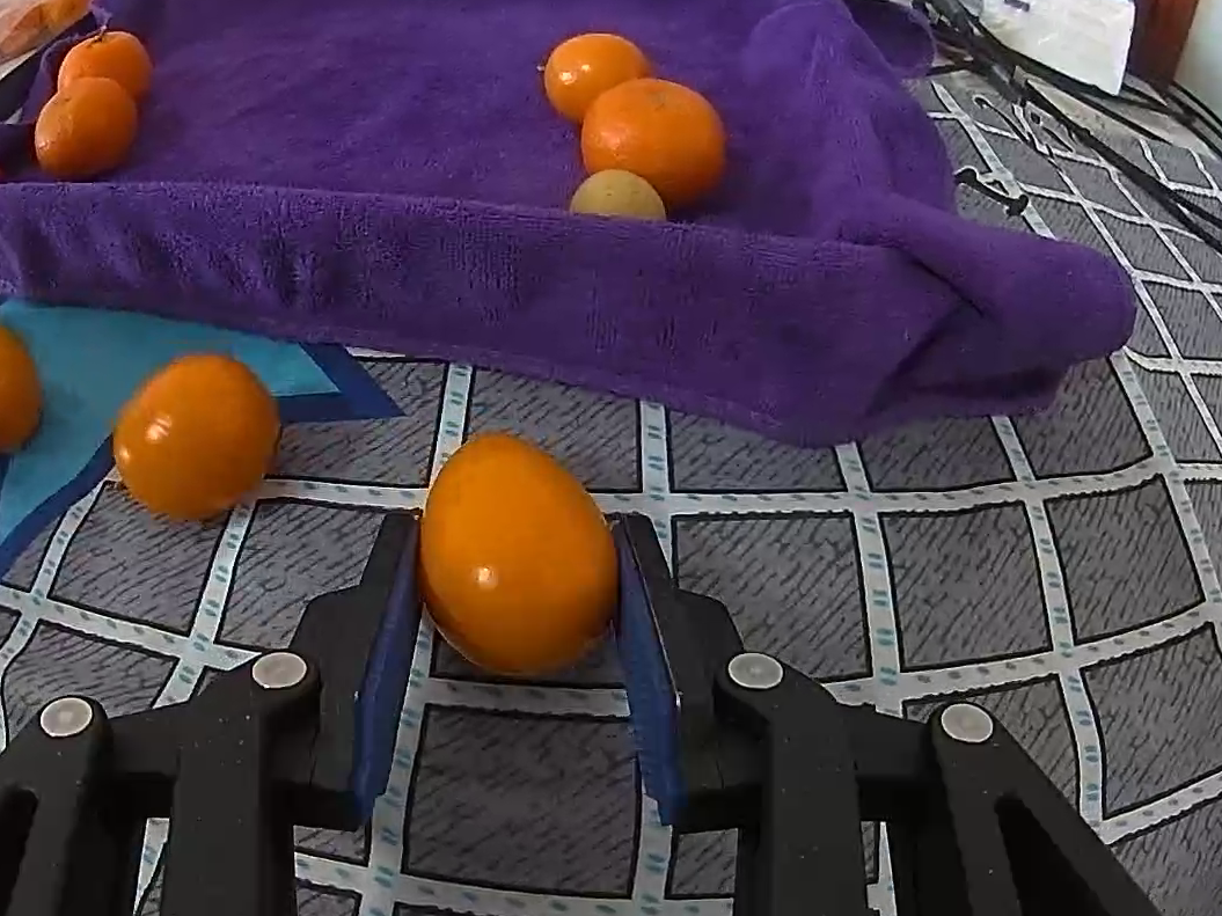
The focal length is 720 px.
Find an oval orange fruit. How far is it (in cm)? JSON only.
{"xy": [518, 566], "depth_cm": 9.9}
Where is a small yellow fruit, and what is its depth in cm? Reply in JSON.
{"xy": [621, 195], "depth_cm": 16.3}
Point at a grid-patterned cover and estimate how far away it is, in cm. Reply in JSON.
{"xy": [1078, 566], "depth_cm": 11.1}
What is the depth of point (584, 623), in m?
0.099
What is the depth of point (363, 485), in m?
0.143
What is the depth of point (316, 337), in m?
0.167
